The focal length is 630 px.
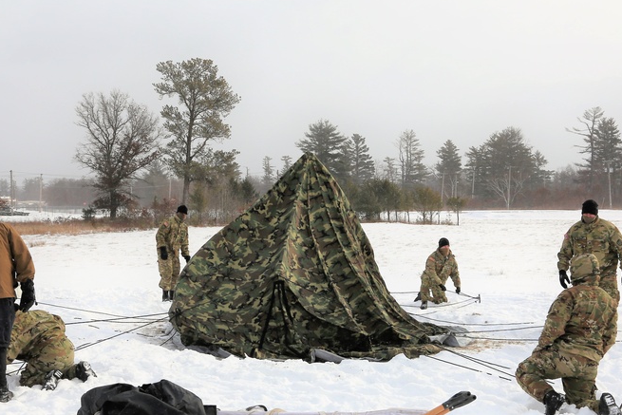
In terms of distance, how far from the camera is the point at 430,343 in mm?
7500

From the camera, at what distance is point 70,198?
75.8 m

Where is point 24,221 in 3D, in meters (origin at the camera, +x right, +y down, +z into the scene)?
(-14.86, 0.79, 34.28)

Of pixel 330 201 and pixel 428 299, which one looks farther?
pixel 428 299

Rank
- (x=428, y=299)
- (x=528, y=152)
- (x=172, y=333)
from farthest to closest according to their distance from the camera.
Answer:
(x=528, y=152), (x=428, y=299), (x=172, y=333)

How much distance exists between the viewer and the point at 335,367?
6571 millimetres

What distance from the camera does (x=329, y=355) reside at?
6.93 metres

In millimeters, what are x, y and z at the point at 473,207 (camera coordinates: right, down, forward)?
(15032, -8, 57936)

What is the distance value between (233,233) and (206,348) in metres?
1.58

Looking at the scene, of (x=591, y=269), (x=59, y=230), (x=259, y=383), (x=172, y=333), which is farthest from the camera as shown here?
(x=59, y=230)

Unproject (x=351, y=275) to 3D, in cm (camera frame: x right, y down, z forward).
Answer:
(51, 86, 787)

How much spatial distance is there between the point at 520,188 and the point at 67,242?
46468 mm

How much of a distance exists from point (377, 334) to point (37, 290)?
25.3 feet

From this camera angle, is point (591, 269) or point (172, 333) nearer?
point (591, 269)

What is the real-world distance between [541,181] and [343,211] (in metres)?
59.2

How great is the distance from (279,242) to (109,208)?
2881 centimetres

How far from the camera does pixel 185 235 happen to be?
11.8 meters

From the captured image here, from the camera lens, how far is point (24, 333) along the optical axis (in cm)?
594

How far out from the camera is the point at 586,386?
4.99 m

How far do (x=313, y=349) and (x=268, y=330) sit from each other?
2.13ft

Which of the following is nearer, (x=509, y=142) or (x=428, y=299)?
(x=428, y=299)

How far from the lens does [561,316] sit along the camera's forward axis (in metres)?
5.06

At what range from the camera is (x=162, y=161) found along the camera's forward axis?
3641 centimetres
